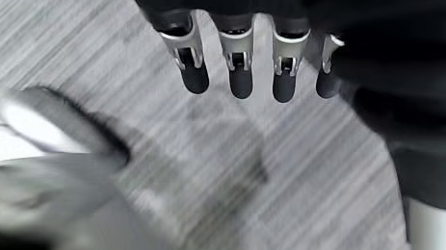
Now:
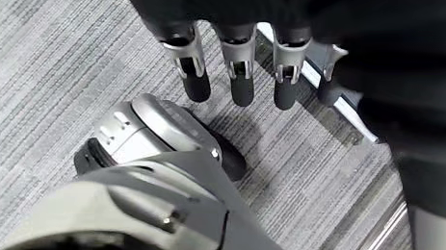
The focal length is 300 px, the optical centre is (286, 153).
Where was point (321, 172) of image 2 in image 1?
hidden
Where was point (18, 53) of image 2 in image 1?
[164, 108]
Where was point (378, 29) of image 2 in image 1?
on the gripper
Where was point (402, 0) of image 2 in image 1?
on the gripper
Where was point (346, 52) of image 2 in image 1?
on the gripper
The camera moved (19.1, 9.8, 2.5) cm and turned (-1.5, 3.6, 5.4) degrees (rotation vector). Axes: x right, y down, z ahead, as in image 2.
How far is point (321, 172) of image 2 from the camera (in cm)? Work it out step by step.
Same point in image 1: hidden, so can't triangulate
Depth by eye ≈ 67.5 cm
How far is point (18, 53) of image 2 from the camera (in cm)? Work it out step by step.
Same point in image 1: (164, 108)
Lens distortion: small
Without the rotation = (164, 108) rotated by (1.5, -3.6, -5.4) degrees = (137, 112)
Disparity in x = 137 - 18 = 119 px
Pixels from centre = 137 - 286 = -149 px
Depth = (focal length * move right - pixels from centre * move ahead) / disparity = (300 * 19.1 - (-149) * 2.5) / 119 = (5730 - (-372.5)) / 119 = 6102.5 / 119 = 51.3 cm
